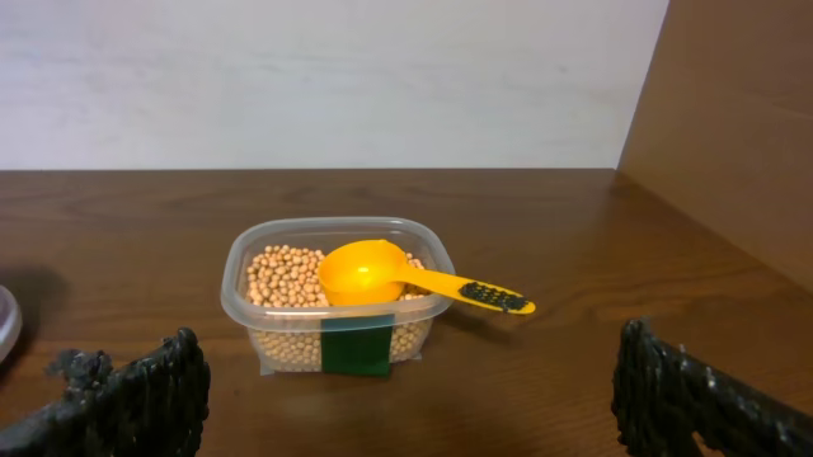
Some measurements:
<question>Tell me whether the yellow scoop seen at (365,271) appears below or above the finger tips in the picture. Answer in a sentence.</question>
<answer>The yellow scoop seen at (365,271) appears above the finger tips in the picture.</answer>
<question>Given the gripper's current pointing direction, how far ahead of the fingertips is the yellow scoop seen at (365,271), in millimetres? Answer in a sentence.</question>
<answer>Looking down the gripper's axis, the fingertips are behind the yellow scoop seen at (365,271) by 186mm.</answer>
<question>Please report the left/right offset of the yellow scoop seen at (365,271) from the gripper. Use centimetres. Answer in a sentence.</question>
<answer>The lateral offset of the yellow scoop seen at (365,271) from the gripper fingertips is 2.8cm left.</answer>
